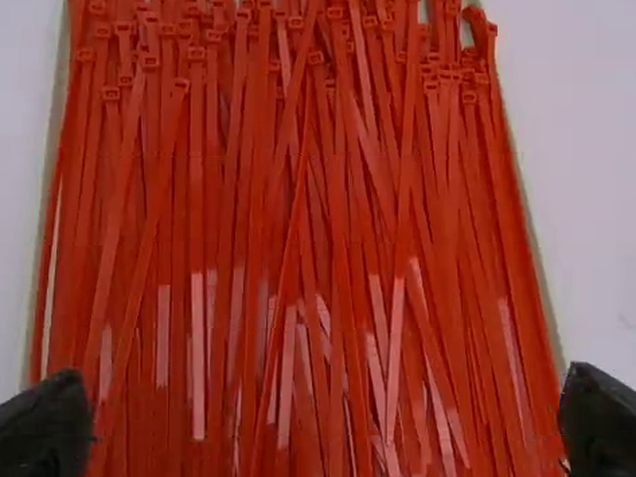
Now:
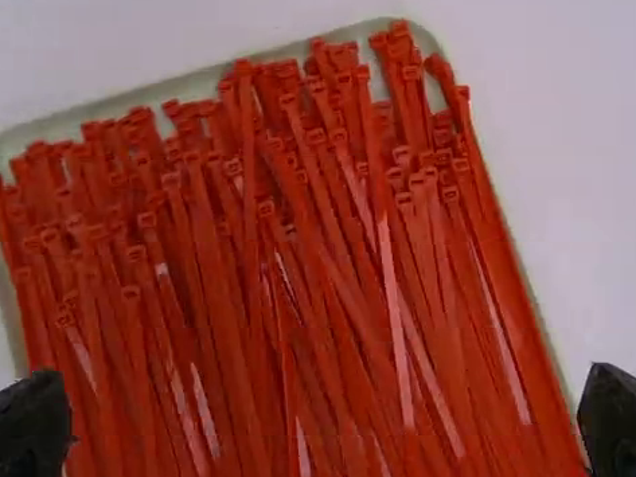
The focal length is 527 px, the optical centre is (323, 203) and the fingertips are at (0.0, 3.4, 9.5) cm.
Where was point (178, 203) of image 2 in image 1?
[242, 34]
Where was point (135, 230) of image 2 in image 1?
[200, 41]
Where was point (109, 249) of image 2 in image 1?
[173, 48]
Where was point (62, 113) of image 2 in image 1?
out of view
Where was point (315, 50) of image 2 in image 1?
out of view
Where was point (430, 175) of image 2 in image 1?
[455, 78]
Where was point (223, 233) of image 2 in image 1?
[274, 68]
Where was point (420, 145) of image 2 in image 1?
[450, 59]
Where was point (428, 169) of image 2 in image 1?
[454, 73]
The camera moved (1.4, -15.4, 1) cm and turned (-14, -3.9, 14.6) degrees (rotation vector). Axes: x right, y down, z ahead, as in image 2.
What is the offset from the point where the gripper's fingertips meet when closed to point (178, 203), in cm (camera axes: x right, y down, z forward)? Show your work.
In image 1: (242, 34)
Lens distortion: small
With the camera's turn undone = (242, 34) rotated by (14, 3.9, -14.6) degrees = (210, -94)
Disparity in y = -94 − 203 = -297 px
Pixels from centre = -94 − 203 = -297 px
Depth = (focal length × move down − pixels from centre × move ahead) / disparity = (527 × (-15.4) − (-297) × 1) / (-297) = (-8115.8 − (-297)) / (-297) = -7818.8 / (-297) = 26.3 cm
Right of the camera = (x − centre x) × depth / focal length = (178 − 323) × 26.3 / 527 = -7.2 cm
Down from the camera = (y − centre y) × depth / focal length = (203 − 203) × 26.3 / 527 = 0.0 cm
From the fingertips = (right, down, depth) − fingertips = (-7.2, 0.0, 26.3) − (0.0, 3.4, 9.5) = (-7.2, -3.4, 16.8) cm
Is that point where the fingertips would close? no
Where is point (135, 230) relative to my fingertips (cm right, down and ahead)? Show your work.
In image 1: (200, 41)
Lens distortion: small
With the camera's turn undone = (200, 41) rotated by (14, 3.9, -14.6) degrees = (169, -72)
Disparity in y = -72 − 230 = -302 px
Pixels from centre = -72 − 203 = -275 px
Depth = (focal length × move down − pixels from centre × move ahead) / disparity = (527 × (-15.4) − (-275) × 1) / (-302) = (-8115.8 − (-275)) / (-302) = -7840.8 / (-302) = 26.0 cm
Right of the camera = (x − centre x) × depth / focal length = (135 − 323) × 26.0 / 527 = -9.3 cm
Down from the camera = (y − centre y) × depth / focal length = (230 − 203) × 26.0 / 527 = 1.3 cm
From the fingertips = (right, down, depth) − fingertips = (-9.3, 1.3, 26.0) − (0.0, 3.4, 9.5) = (-9.3, -2.1, 16.5) cm
Is that point where the fingertips would close? no
